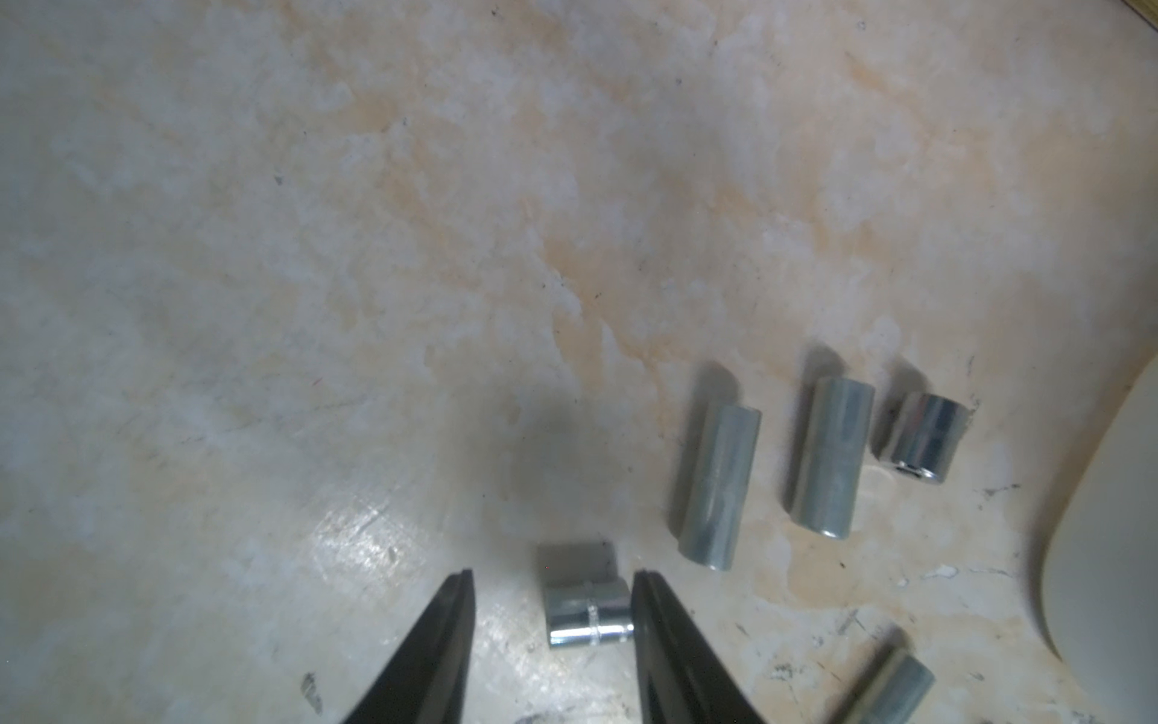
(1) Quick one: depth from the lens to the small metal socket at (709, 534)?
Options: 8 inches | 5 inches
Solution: 5 inches
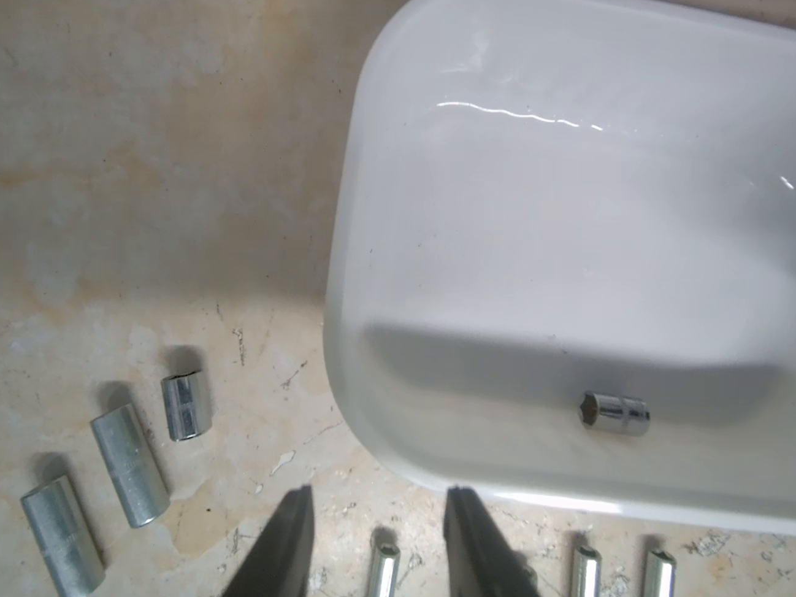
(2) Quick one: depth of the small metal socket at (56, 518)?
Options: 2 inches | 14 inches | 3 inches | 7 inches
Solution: 7 inches
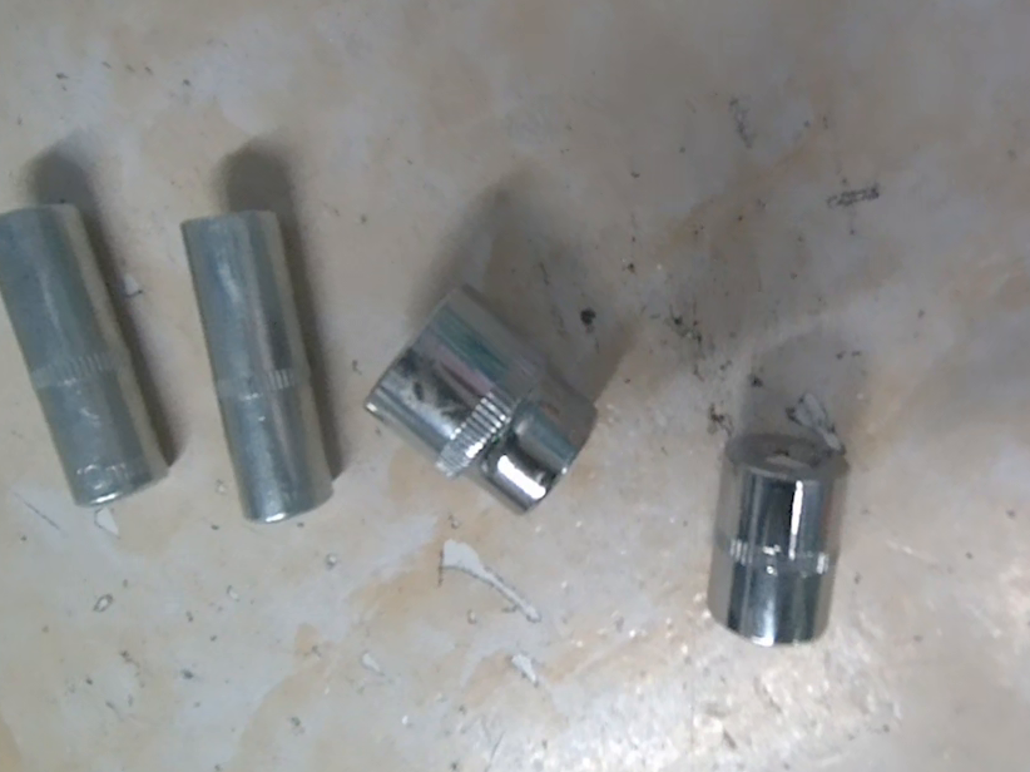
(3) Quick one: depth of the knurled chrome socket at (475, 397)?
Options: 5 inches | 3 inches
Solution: 5 inches
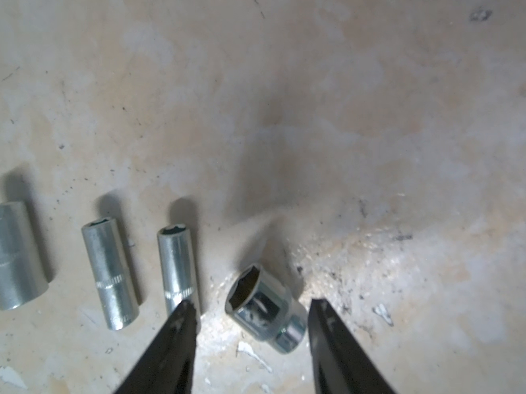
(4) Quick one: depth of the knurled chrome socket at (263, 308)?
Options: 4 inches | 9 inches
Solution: 4 inches
